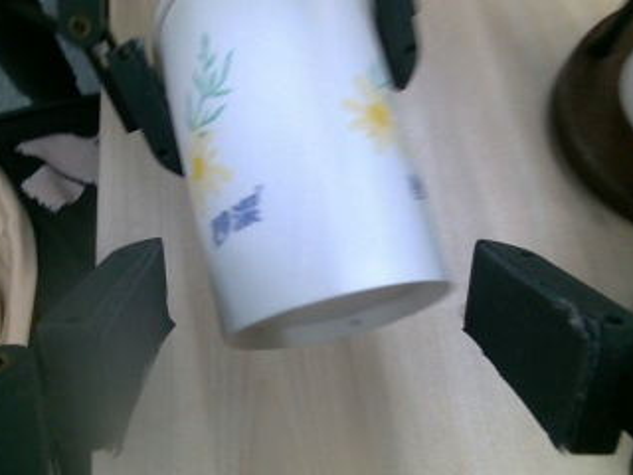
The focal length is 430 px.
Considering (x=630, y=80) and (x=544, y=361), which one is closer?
(x=544, y=361)

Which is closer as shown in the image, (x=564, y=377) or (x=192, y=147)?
(x=564, y=377)

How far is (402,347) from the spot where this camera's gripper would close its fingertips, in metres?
0.073

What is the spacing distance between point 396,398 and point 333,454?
0.101 feet

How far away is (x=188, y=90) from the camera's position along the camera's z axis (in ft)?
0.313

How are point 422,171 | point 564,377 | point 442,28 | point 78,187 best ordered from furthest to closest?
point 78,187 → point 442,28 → point 422,171 → point 564,377

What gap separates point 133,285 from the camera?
2.96 inches

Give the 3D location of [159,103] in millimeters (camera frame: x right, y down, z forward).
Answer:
(-41, -35, 110)

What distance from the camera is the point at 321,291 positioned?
78mm

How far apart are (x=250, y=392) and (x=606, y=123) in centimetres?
17.4

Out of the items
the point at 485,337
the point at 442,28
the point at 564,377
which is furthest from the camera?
the point at 442,28

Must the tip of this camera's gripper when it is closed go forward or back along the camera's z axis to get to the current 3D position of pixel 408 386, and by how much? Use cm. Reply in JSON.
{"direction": "forward", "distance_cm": 5.0}

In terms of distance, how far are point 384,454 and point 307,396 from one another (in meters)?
0.034

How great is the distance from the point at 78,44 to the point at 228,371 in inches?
4.85

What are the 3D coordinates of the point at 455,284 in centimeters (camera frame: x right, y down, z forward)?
(5.4, 1.8, 17.3)

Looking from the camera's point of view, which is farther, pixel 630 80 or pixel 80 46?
pixel 630 80

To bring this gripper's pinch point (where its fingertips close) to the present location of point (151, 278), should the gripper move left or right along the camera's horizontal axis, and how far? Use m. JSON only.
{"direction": "left", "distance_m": 0.032}

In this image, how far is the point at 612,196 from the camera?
17.3cm

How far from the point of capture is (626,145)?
17.5 cm

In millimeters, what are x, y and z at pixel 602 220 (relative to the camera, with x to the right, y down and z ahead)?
(111, -7, 178)

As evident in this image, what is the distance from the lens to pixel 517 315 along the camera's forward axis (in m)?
0.082

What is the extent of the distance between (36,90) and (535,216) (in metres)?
0.451

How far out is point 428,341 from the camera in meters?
0.168

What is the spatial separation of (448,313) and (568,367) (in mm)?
100

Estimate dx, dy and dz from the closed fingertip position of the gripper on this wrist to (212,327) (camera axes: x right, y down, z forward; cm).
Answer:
(-4.1, 3.1, 6.0)

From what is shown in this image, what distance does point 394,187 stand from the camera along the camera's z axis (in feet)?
0.288

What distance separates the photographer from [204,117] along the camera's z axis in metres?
0.091
